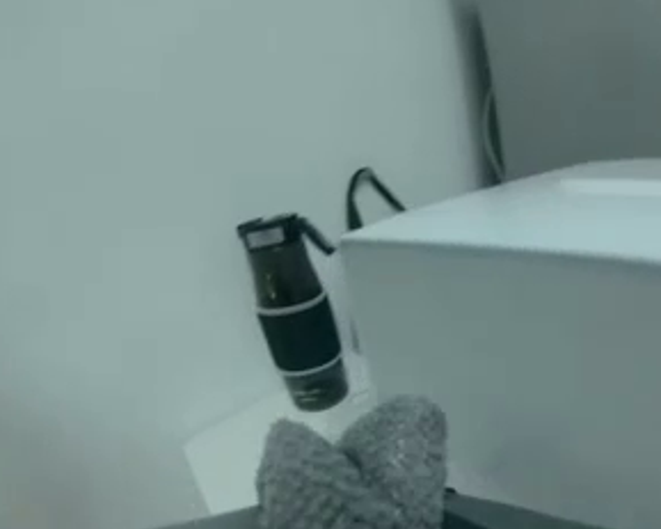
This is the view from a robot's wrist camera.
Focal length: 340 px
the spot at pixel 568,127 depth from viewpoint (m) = 0.508
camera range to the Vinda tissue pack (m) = Not in the image.
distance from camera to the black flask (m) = 0.396
